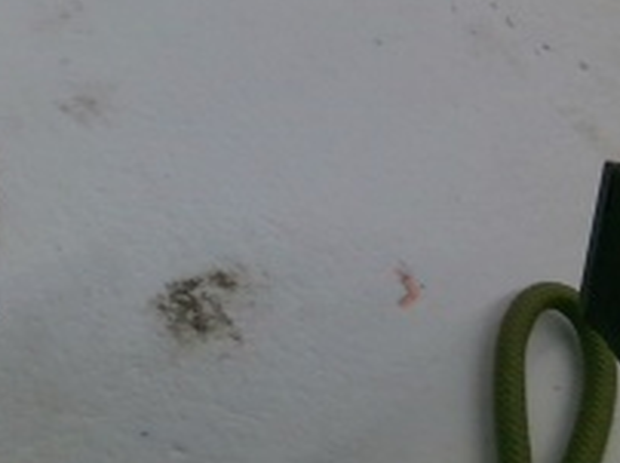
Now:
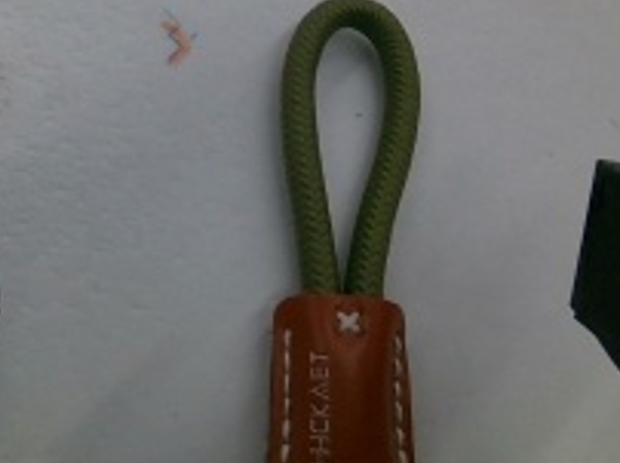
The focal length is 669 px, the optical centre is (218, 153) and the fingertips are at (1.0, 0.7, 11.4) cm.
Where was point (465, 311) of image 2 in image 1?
out of view
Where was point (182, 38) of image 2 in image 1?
[412, 286]
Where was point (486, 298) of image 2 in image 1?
out of view
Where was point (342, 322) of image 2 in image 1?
out of view
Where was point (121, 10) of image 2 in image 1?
[365, 252]
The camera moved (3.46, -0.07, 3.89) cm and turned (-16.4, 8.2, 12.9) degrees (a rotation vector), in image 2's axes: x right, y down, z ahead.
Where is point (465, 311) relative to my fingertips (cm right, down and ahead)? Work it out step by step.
In image 1: out of view, so can't triangulate
Depth by eye ≈ 13.1 cm
Right of the camera = (x - centre x) × depth / focal length = (465 - 218) × 13.1 / 669 = 4.8 cm
Down from the camera = (y - centre y) × depth / focal length = (311 - 153) × 13.1 / 669 = 3.1 cm
From the fingertips = (right, down, depth) - fingertips = (4.8, 3.1, 13.1) - (1.0, 0.7, 11.4) = (3.8, 2.4, 1.7) cm
Between the fingers? no
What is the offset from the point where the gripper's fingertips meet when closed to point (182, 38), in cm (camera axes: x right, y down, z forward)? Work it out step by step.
In image 1: (412, 286)
Lens distortion: small
Corrected for the turn = (412, 286) rotated by (16.4, -8.2, -12.9) degrees = (313, 59)
Parallax in x = 313 - 182 = 131 px
Pixels from centre = 313 - 218 = 95 px
Depth = (focal length × move right - pixels from centre × move ahead) / parallax = (669 × 3.46 - 95 × 3.89) / 131 = (2314.74 - 369.55) / 131 = 1945.19 / 131 = 14.8 cm
Right of the camera = (x - centre x) × depth / focal length = (182 - 218) × 14.8 / 669 = -0.8 cm
Down from the camera = (y - centre y) × depth / focal length = (38 - 153) × 14.8 / 669 = -2.5 cm
From the fingertips = (right, down, depth) - fingertips = (-0.8, -2.5, 14.8) - (1.0, 0.7, 11.4) = (-1.8, -3.2, 3.4) cm
Between the fingers? no
